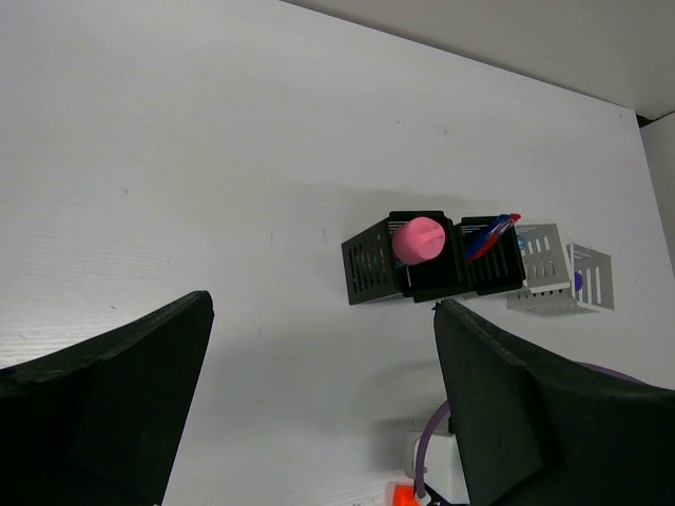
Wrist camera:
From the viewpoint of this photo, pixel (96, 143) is 40.3 cm away.
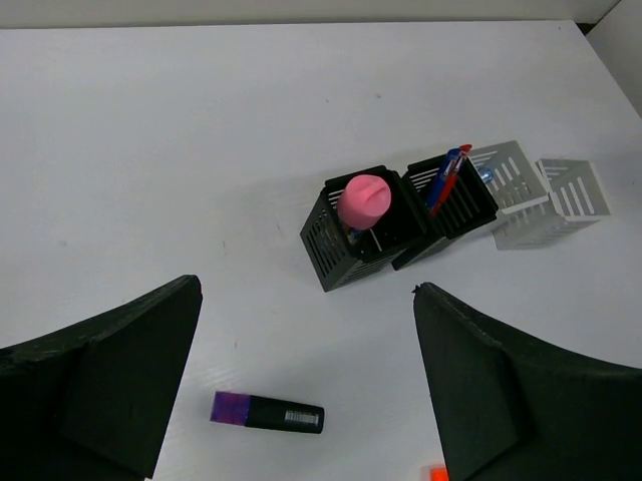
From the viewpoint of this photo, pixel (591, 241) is 56.8 cm away.
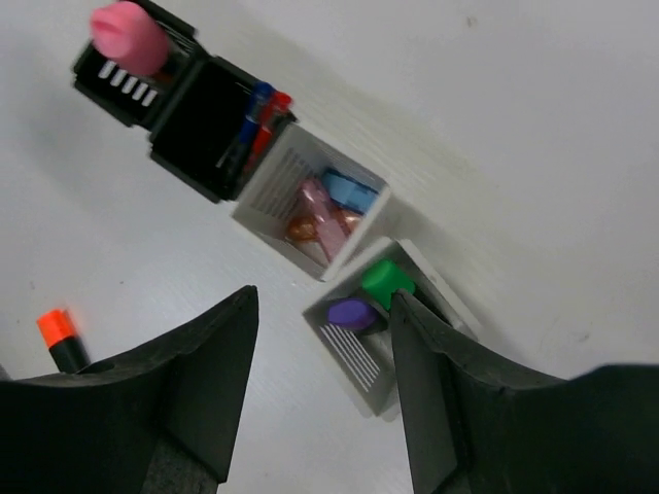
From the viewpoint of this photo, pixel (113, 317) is 39.4 cm away.
